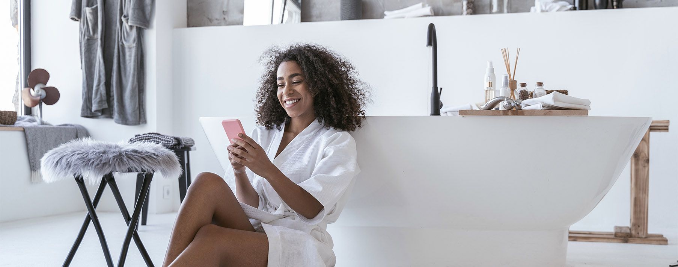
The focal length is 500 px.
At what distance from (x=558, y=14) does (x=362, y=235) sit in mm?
1959

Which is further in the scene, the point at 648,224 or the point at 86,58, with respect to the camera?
the point at 86,58

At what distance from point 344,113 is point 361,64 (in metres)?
1.74

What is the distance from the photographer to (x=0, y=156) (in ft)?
9.63

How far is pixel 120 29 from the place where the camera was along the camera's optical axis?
3.32m

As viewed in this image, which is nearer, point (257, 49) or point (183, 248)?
point (183, 248)

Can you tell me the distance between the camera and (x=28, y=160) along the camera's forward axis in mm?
3088

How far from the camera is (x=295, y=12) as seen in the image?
3451 millimetres

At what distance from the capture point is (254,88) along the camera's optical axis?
3.38 meters

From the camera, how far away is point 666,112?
110 inches

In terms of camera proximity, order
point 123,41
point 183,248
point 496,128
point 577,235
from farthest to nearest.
point 123,41, point 577,235, point 496,128, point 183,248

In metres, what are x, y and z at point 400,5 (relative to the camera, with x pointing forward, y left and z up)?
(3.36, -0.41, 0.85)

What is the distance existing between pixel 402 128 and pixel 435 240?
0.42m

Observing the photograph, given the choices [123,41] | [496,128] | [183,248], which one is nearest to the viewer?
[183,248]

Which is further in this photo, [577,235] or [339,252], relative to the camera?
[577,235]

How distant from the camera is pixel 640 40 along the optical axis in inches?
111

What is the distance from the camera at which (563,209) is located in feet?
5.58

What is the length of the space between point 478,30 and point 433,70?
1294 mm

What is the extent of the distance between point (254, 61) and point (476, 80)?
1456 mm

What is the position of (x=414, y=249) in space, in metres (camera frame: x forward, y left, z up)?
(1.78, -0.27, -0.41)

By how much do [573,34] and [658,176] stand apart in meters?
0.93

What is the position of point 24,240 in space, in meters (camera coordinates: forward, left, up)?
(2.43, 1.52, -0.52)

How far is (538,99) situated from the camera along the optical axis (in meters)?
1.63
